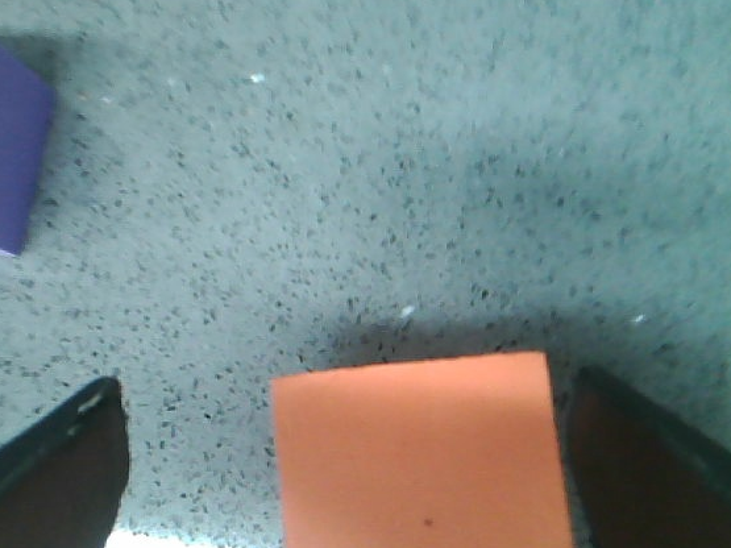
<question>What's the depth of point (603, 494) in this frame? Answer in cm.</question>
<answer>10.0 cm</answer>
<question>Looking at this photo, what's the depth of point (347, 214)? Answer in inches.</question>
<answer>8.4 in</answer>
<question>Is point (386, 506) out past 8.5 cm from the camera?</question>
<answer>Yes</answer>
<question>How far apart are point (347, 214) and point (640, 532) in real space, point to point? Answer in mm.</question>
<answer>141 mm</answer>
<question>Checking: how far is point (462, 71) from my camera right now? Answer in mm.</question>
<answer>219 mm</answer>
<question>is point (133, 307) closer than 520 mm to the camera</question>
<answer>Yes</answer>
